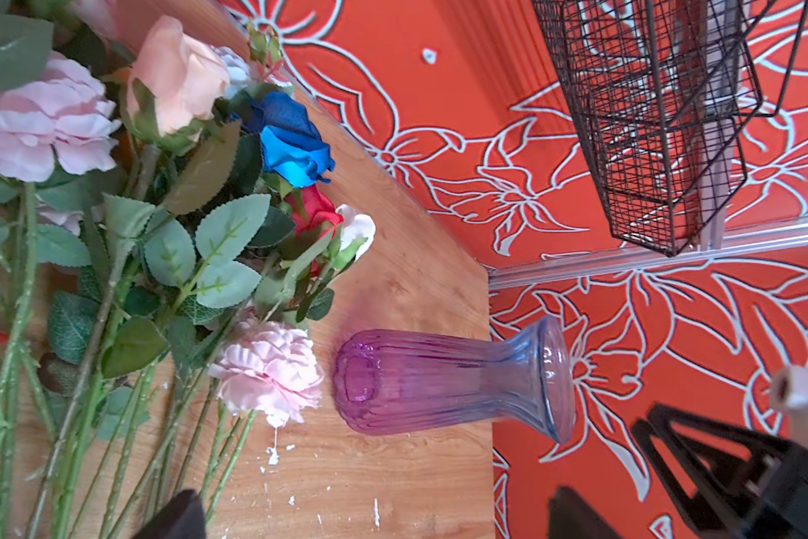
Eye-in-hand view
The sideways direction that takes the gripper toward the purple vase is right.
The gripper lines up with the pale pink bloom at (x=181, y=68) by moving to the left.
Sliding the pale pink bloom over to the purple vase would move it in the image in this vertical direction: down.
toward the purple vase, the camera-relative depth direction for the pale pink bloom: farther
